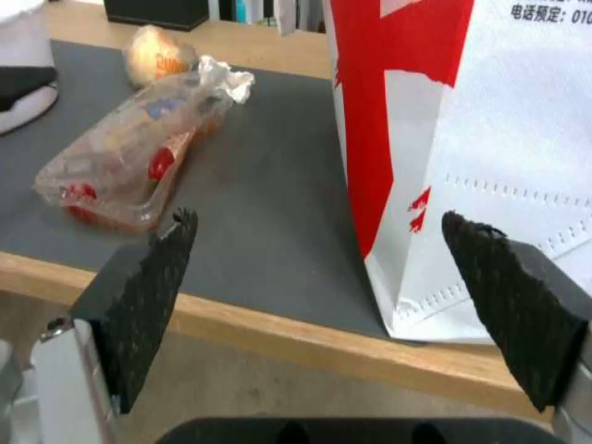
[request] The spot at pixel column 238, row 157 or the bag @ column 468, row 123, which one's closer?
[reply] the bag @ column 468, row 123
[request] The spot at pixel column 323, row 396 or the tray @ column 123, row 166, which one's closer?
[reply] the tray @ column 123, row 166
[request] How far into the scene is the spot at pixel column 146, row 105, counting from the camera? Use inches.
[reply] 13.5 inches
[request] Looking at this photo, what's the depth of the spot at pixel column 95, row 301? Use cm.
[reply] 7.8 centimetres
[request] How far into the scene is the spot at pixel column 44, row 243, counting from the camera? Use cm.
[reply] 24.7 centimetres
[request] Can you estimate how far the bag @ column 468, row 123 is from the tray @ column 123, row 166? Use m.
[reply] 0.295 metres
